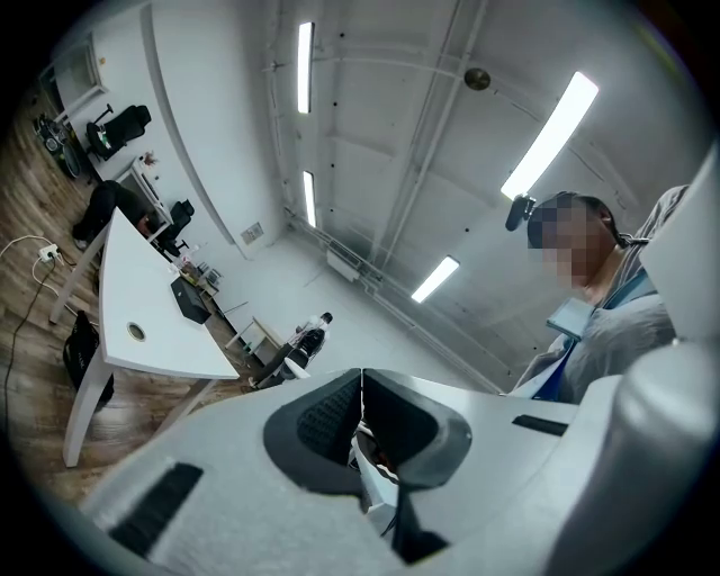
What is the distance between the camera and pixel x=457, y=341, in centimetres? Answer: 307.8 cm from the camera.
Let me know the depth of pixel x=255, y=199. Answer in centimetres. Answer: Around 270.9 cm.
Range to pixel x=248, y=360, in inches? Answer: 90.7 in or so.
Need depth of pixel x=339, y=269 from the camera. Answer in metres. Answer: Somewhere near 3.426 m.
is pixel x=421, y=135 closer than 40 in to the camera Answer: No
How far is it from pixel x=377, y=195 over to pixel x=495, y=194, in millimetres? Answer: roughly 1513 mm
